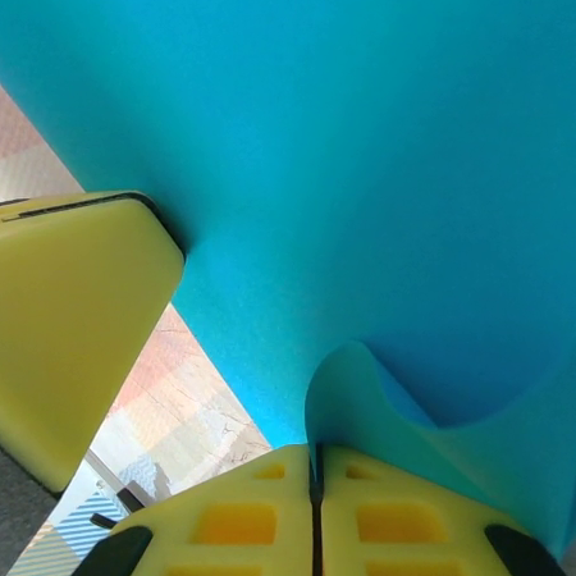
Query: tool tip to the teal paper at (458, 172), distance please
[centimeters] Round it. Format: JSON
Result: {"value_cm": 7}
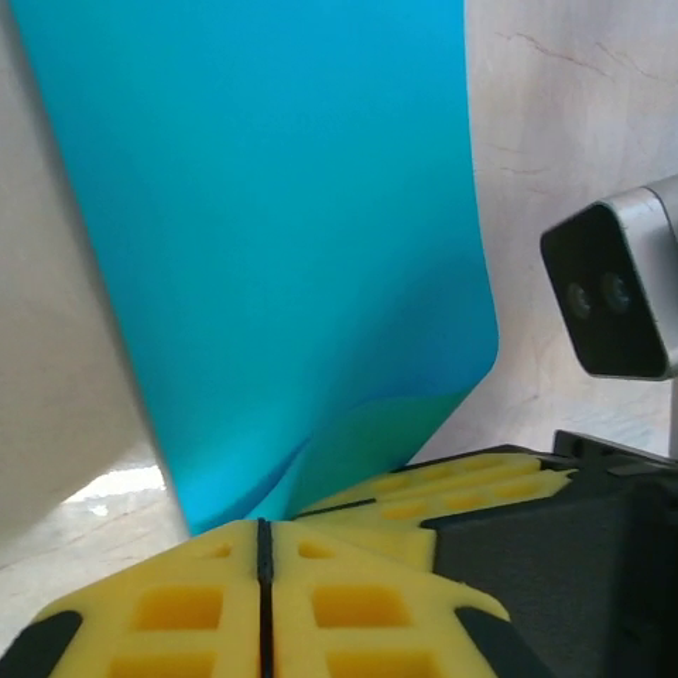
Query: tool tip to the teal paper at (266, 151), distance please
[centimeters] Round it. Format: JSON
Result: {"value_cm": 7}
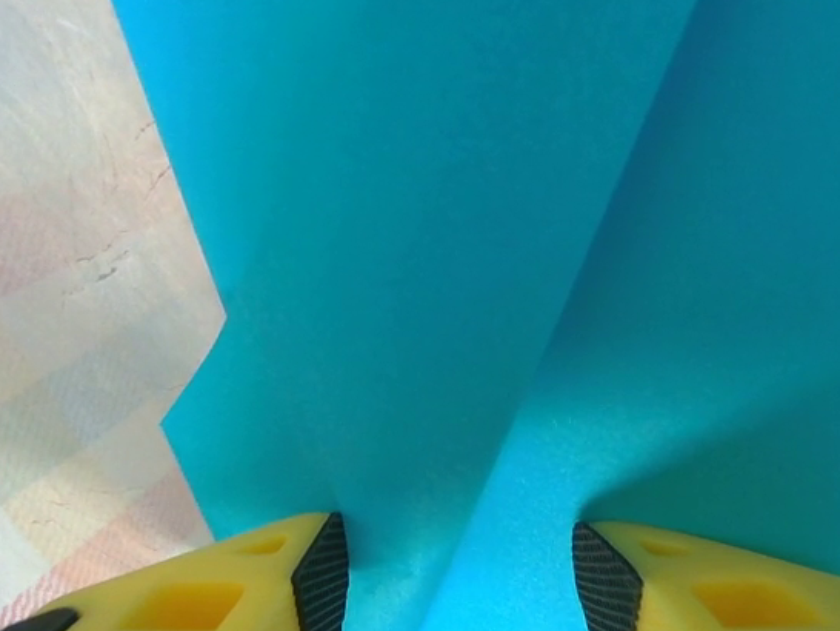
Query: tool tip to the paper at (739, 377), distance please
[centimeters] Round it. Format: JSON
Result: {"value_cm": 5}
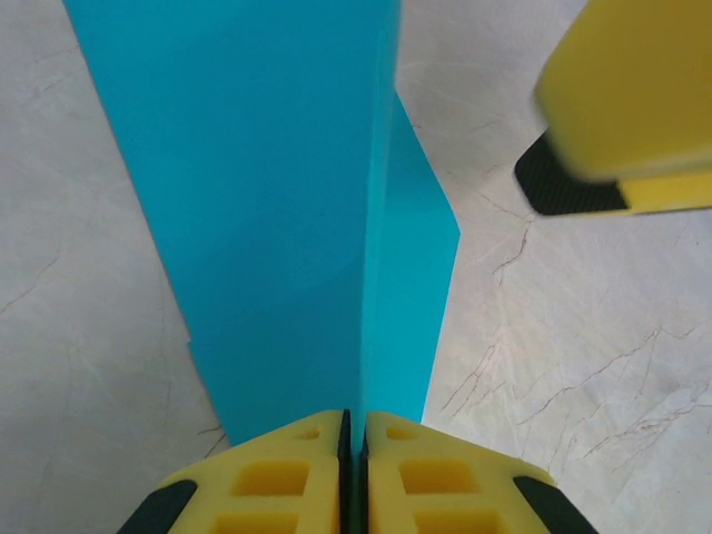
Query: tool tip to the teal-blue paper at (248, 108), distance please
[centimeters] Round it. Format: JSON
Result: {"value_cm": 9}
